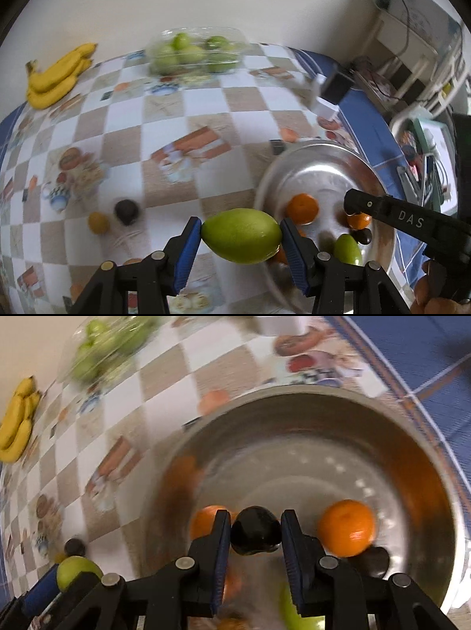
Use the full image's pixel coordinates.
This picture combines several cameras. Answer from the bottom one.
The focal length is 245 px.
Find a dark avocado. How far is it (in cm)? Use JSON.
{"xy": [256, 535], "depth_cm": 11.6}
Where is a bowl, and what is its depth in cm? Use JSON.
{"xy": [294, 404], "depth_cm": 17.4}
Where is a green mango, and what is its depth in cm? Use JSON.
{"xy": [302, 627], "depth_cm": 11.9}
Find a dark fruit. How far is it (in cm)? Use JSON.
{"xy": [376, 561], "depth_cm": 13.1}
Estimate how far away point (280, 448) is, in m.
0.190
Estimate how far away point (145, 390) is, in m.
0.263
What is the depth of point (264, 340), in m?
0.233
